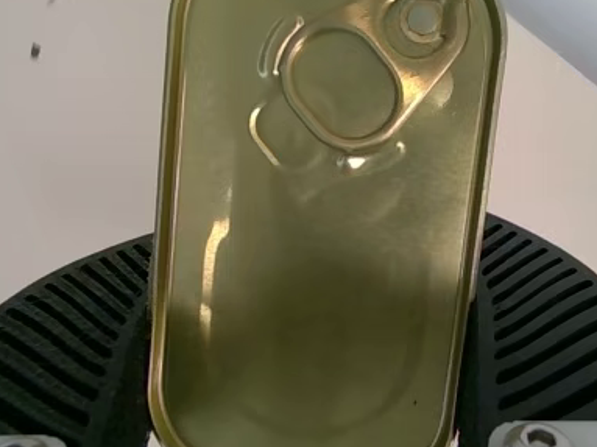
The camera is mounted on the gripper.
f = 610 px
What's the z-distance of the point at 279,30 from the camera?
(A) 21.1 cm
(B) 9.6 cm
B
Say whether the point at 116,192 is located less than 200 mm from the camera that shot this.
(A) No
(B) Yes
A
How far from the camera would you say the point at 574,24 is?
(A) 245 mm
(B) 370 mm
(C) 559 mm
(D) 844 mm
C
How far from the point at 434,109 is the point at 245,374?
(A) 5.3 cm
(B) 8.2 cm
A
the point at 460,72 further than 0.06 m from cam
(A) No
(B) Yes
B
